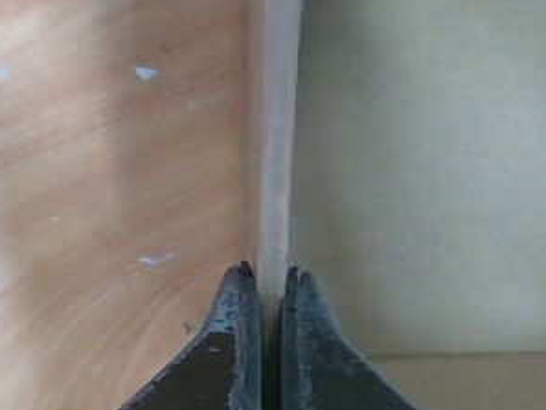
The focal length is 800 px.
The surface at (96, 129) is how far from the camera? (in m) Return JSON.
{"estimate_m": 0.165}
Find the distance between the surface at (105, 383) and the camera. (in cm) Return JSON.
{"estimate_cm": 17.4}
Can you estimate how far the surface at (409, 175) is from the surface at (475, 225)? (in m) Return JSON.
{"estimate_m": 0.021}
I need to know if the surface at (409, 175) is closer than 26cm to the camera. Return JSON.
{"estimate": true}
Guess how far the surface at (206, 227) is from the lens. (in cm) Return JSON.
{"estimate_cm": 17.5}
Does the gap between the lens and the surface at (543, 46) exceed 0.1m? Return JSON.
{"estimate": true}
